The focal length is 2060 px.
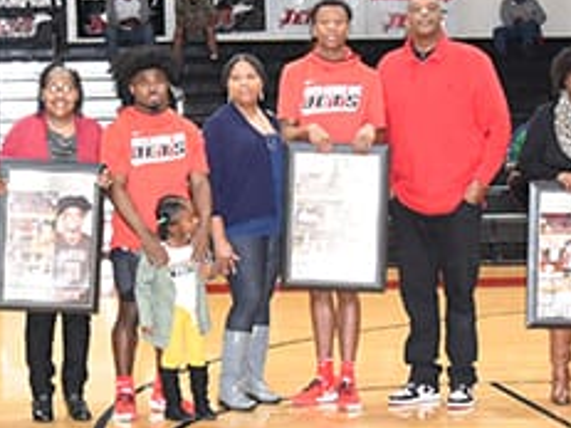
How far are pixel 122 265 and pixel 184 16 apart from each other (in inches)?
521

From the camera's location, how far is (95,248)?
308 inches

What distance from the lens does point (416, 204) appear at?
829cm

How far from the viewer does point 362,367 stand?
10.1m

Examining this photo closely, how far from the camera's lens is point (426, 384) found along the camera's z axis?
8401 mm

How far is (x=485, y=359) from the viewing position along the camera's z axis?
10.4 m

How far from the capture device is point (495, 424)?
26.6 feet

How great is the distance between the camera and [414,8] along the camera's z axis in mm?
8102

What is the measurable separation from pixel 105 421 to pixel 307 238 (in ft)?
3.55

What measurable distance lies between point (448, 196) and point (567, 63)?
0.71 m

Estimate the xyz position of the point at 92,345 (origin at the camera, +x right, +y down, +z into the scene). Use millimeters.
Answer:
(-1069, 724, 11334)

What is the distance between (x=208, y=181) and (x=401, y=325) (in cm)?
412

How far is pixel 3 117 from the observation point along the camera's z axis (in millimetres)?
20998

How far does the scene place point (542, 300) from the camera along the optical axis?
8335mm

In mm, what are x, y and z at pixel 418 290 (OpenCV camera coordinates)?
(534, 310, 8407)

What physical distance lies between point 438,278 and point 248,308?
2.80ft

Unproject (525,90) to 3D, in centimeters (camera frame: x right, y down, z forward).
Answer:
(250, -130, 2187)
